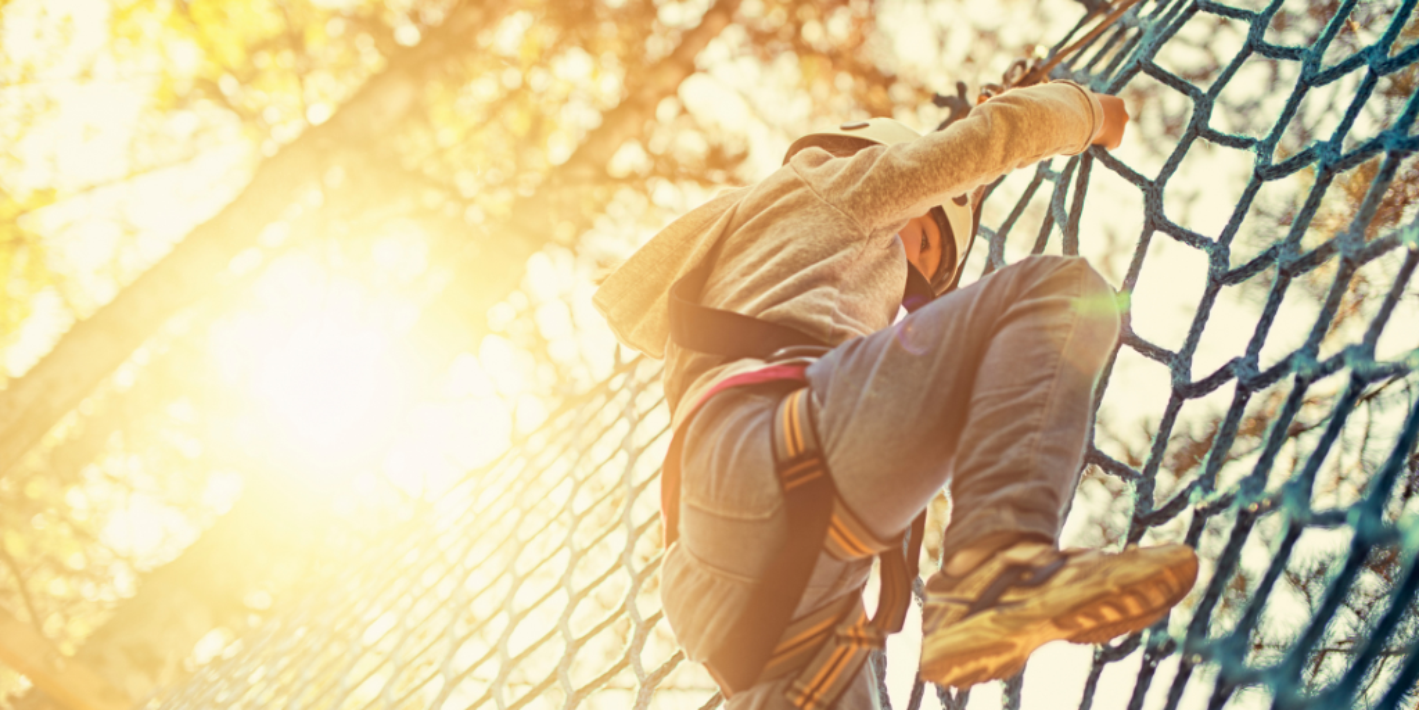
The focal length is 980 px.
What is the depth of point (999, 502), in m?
0.741
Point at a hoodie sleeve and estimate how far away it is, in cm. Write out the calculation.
Position in the image: (959, 156)
Opposite edges: (829, 200), (1099, 104)
Size in pixels = sqrt((1099 - 829)**2 + (200 - 104)**2) = 287 px
Actual size ~ 30.2 cm
Distance from the camera = focal length * actual size / size in pixels = 980 * 30.2 / 287 = 103.1 cm
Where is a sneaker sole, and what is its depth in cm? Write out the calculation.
Position in the image: (1052, 623)
Opposite edges: (922, 670), (1196, 577)
Size in pixels = sqrt((1196 - 922)**2 + (670 - 577)**2) = 289 px
Actual size ~ 21.0 cm
Distance from the camera = focal length * actual size / size in pixels = 980 * 21.0 / 289 = 71.2 cm
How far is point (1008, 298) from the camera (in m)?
0.825
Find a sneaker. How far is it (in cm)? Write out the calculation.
Position in the image: (1044, 605)
Opposite edges: (922, 639), (1196, 563)
Size in pixels = sqrt((1196 - 922)**2 + (639 - 563)**2) = 284 px
Actual size ~ 20.5 cm
Distance from the camera = focal length * actual size / size in pixels = 980 * 20.5 / 284 = 70.7 cm
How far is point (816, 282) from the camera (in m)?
1.000
